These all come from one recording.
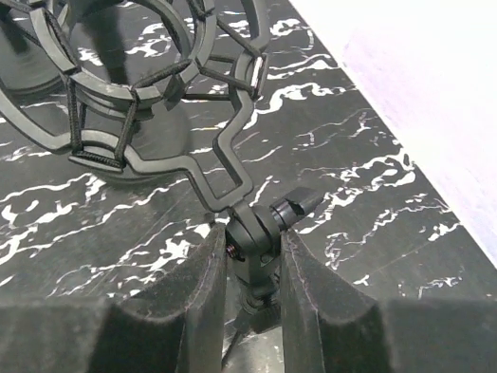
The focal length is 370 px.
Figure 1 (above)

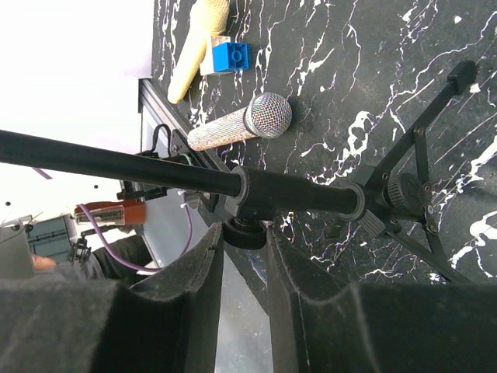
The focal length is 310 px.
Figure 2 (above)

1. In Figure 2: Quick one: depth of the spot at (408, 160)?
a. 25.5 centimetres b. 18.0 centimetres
a
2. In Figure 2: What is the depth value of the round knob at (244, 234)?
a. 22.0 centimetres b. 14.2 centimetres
b
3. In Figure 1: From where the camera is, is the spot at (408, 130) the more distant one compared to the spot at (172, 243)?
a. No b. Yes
b
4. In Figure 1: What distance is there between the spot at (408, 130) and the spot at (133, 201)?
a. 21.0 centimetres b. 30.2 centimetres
b
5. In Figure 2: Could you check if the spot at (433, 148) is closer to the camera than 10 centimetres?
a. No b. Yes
a
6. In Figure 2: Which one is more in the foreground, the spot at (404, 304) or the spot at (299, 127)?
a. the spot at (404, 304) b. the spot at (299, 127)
a
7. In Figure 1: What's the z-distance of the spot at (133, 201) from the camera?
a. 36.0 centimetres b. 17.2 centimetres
a
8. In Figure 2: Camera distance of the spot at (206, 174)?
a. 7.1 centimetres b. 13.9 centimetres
b
